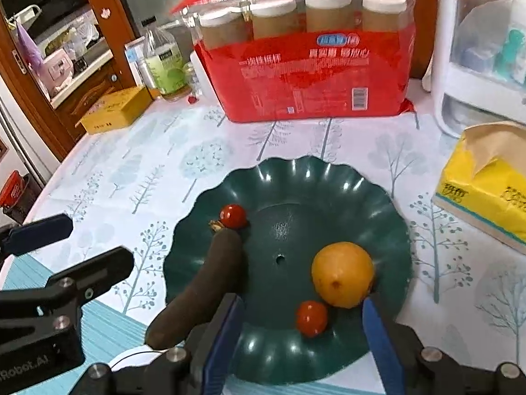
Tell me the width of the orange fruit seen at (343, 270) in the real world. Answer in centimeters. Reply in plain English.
Edge to edge, the orange fruit seen at (343, 270) spans 5 cm.
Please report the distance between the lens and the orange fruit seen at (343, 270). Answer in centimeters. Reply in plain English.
The depth of the orange fruit seen at (343, 270) is 21 cm.
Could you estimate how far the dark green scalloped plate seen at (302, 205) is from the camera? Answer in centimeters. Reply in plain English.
From where the picture was taken, the dark green scalloped plate seen at (302, 205) is about 31 cm away.
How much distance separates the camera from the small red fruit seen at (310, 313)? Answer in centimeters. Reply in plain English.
The small red fruit seen at (310, 313) appears at a camera distance of 22 cm.
